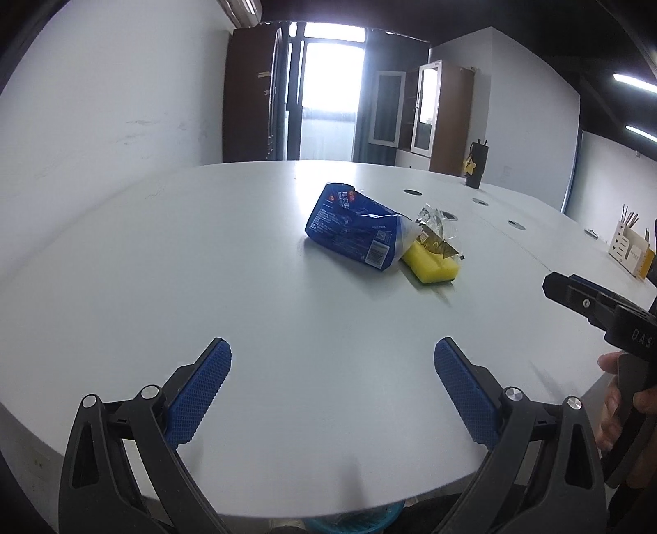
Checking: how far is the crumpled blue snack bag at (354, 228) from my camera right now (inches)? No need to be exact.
roughly 13 inches
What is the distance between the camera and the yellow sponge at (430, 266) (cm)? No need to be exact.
roughly 30 centimeters
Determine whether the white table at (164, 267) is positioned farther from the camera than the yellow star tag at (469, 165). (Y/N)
N
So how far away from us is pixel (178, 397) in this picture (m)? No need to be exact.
roughly 0.07 meters
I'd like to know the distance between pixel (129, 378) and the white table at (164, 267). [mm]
roughly 181 millimeters
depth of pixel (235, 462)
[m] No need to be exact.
roughly 0.12 meters
